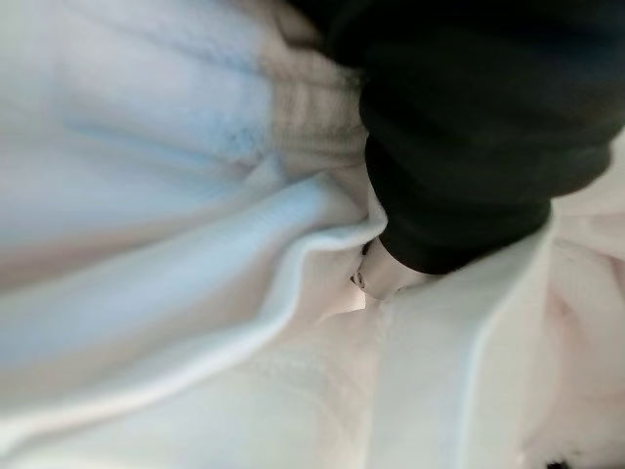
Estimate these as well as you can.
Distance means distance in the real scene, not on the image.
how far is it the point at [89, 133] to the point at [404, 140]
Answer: approx. 3 in
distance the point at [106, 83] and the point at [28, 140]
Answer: approx. 1 in
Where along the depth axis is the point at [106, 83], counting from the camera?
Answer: approx. 3 in
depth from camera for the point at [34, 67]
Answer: approx. 3 in
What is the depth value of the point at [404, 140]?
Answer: approx. 3 in
